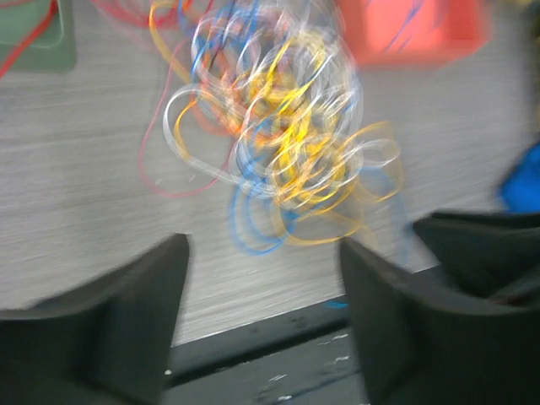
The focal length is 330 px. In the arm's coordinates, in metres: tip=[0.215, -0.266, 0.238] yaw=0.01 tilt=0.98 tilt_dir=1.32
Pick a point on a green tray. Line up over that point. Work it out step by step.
Green tray: pixel (51, 52)
Spot straight below the gripper: (191, 231)
Gap right in the picture ≈ -0.124 m
Gap up in the picture ≈ 0.149 m
Picture right, in the arm's axes = (cos(yaw), sin(yaw)) = (cos(0.01), sin(0.01)) = (1.000, 0.010)
Picture up, in the arm's axes = (-sin(yaw), cos(yaw)) = (-0.010, 1.000)
Move = gap right × picture right + gap up × picture up = -0.124 × (1.000, 0.010) + 0.149 × (-0.010, 1.000) = (-0.125, 0.148) m
New position = tip + move = (0.215, -0.266) + (-0.125, 0.148) = (0.090, -0.118) m
Distance to move = √((-0.125)² + 0.148²) = 0.194 m
Already lined up (within 0.02 m)? 0.194 ≥ 0.02, so no
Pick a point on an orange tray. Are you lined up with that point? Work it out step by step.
Orange tray: pixel (385, 31)
Spot straight below the gripper: (191, 231)
Gap right in the picture ≈ 0.244 m
Gap up in the picture ≈ 0.264 m
Picture right, in the arm's axes = (cos(yaw), sin(yaw)) = (cos(0.01), sin(0.01)) = (1.000, 0.010)
Picture up, in the arm's axes = (-sin(yaw), cos(yaw)) = (-0.010, 1.000)
Move = gap right × picture right + gap up × picture up = 0.244 × (1.000, 0.010) + 0.264 × (-0.010, 1.000) = (0.241, 0.266) m
New position = tip + move = (0.215, -0.266) + (0.241, 0.266) = (0.456, 0.000) m
Distance to move = √(0.241² + 0.266²) = 0.359 m
Lined up (within 0.02 m)? 0.359 ≥ 0.02, so no
